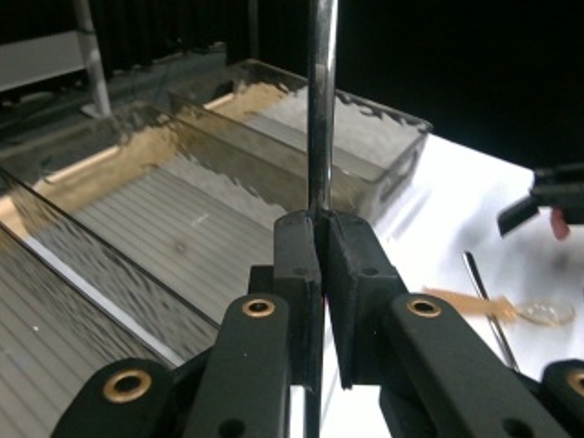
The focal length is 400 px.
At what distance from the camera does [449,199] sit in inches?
18.27

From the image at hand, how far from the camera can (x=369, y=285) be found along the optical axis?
77 millimetres

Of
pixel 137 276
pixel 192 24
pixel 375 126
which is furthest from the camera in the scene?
pixel 192 24

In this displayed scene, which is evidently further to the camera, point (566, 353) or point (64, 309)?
point (566, 353)

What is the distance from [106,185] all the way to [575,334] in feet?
1.503

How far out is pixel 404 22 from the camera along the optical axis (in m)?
1.072

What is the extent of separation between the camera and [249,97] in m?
0.554

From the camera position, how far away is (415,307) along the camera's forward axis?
0.072m

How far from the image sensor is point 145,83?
2144mm

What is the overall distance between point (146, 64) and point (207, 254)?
2.317m

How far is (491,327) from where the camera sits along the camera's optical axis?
0.335 meters

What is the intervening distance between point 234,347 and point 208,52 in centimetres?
280.3

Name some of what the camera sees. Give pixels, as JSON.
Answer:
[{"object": "chopstick", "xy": [320, 110]}]

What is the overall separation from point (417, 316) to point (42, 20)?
2213 mm

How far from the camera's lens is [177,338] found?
0.867ft

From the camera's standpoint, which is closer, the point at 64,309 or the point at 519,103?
the point at 64,309

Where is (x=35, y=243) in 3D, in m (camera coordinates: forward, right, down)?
(0.345, -0.228, 0.022)

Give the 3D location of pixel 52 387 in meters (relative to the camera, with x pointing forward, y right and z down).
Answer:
(0.254, -0.157, 0.111)
